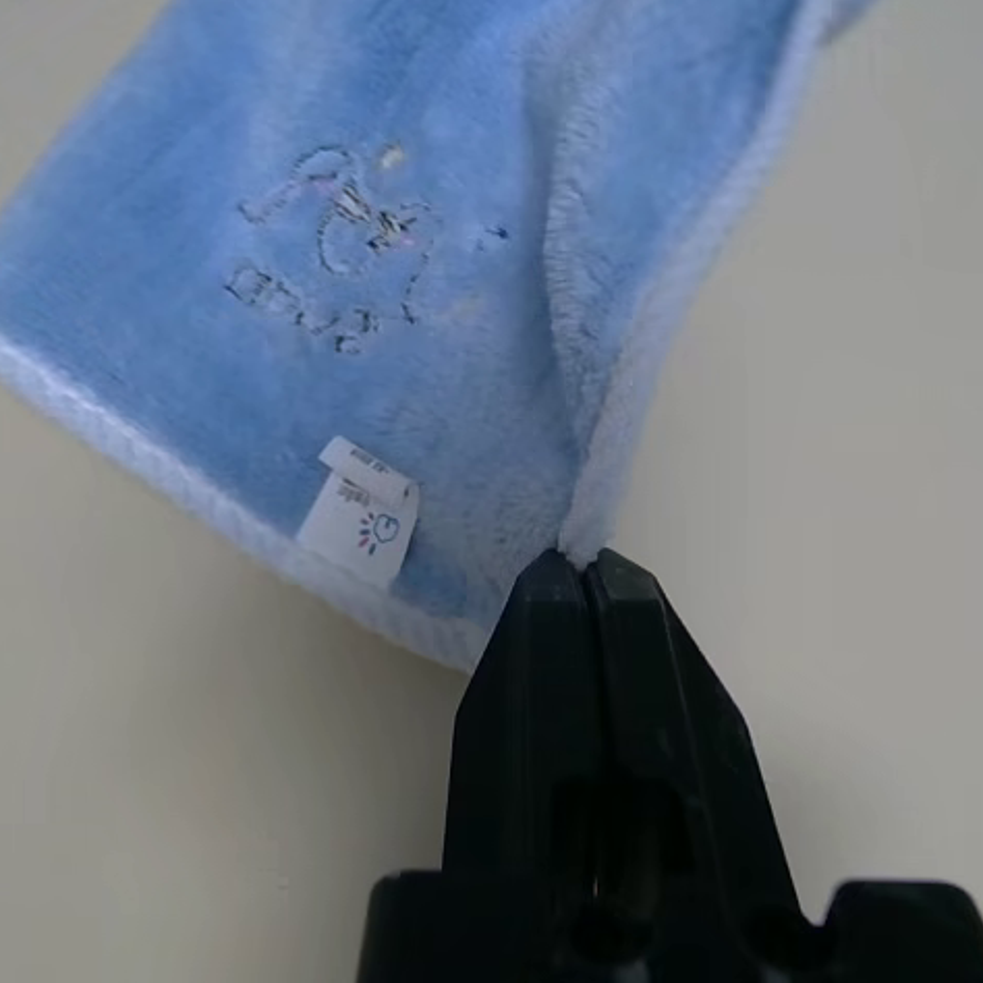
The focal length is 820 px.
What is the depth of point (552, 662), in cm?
8.6
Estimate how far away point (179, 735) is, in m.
0.173
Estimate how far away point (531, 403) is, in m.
0.150
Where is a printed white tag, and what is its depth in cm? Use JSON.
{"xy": [363, 515], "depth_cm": 15.1}
